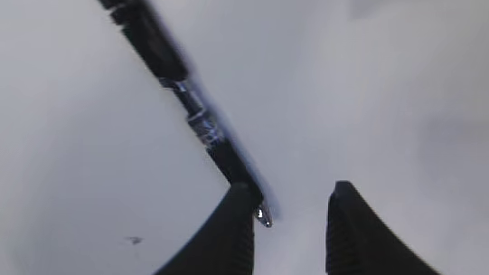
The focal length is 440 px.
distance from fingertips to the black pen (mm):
118
